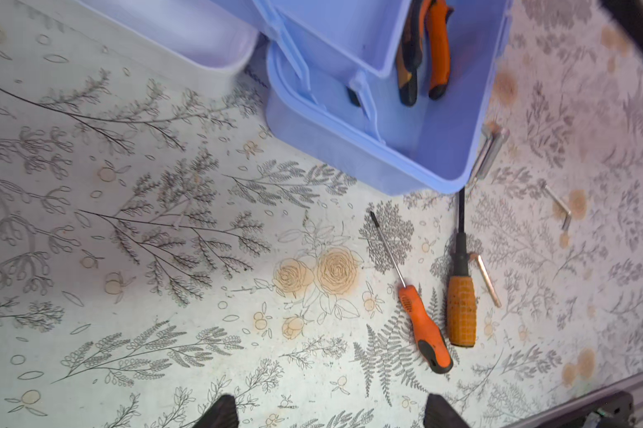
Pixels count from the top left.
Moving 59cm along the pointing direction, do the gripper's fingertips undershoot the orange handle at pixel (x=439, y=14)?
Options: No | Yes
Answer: No
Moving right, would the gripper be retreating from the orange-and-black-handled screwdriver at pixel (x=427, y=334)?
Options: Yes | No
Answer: No
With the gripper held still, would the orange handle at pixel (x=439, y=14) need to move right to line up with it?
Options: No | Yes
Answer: No
